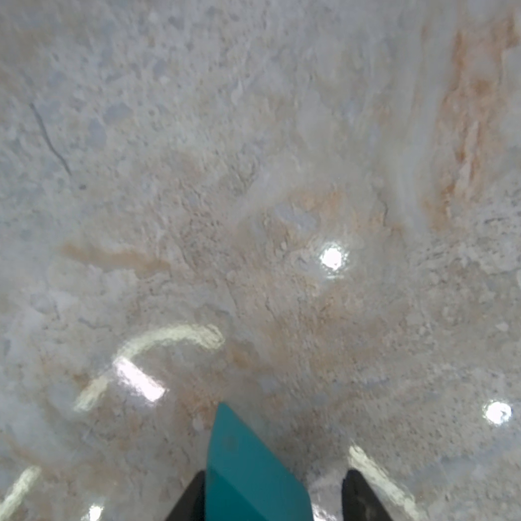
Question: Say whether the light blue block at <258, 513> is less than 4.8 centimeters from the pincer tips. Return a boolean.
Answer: True

